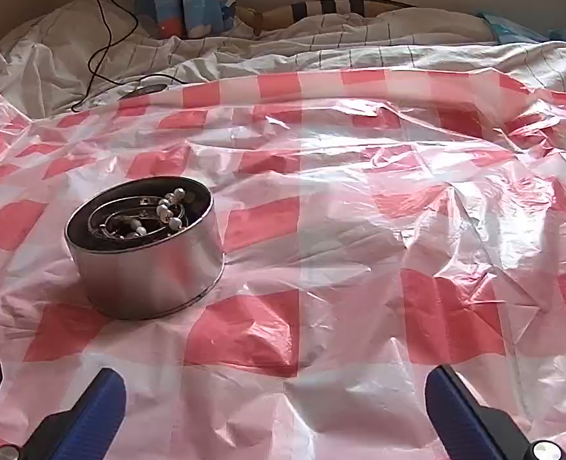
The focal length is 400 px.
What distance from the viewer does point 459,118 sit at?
18.03 inches

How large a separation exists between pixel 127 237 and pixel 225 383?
0.352 feet

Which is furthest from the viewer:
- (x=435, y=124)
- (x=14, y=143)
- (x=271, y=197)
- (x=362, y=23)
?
(x=362, y=23)

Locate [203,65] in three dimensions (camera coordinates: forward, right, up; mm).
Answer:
(734, -155, 329)

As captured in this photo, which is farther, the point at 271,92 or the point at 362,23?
the point at 362,23

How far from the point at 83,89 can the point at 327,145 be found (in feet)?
2.00

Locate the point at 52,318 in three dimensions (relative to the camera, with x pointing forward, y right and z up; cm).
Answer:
(22.2, -14.9, -5.4)

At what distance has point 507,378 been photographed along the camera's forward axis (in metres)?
0.16

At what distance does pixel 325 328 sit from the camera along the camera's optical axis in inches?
7.80

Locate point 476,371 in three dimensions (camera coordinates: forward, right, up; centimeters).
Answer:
(16.7, 9.4, -6.6)

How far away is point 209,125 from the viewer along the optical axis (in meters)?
0.45

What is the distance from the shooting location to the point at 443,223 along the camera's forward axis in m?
0.25

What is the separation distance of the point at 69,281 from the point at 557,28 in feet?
4.45

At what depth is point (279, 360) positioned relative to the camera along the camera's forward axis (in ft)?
0.61

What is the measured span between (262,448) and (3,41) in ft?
3.23

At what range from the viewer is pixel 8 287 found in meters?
0.24

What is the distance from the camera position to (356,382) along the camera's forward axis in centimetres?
16.9

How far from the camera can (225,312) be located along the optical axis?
21.5cm

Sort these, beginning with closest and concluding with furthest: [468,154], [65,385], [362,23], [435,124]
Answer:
[65,385]
[468,154]
[435,124]
[362,23]

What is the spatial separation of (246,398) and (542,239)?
211mm

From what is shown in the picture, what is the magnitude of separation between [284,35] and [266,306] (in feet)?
2.63

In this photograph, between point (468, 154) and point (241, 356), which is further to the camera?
point (468, 154)

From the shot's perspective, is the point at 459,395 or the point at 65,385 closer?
the point at 459,395
